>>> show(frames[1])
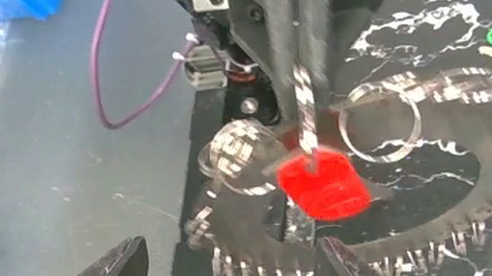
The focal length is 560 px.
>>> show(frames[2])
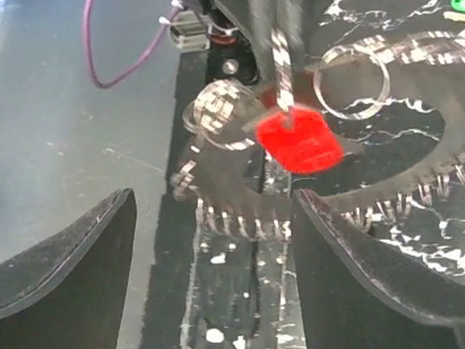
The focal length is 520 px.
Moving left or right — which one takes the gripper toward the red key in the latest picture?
right

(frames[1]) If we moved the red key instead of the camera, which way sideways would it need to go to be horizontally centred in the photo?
left

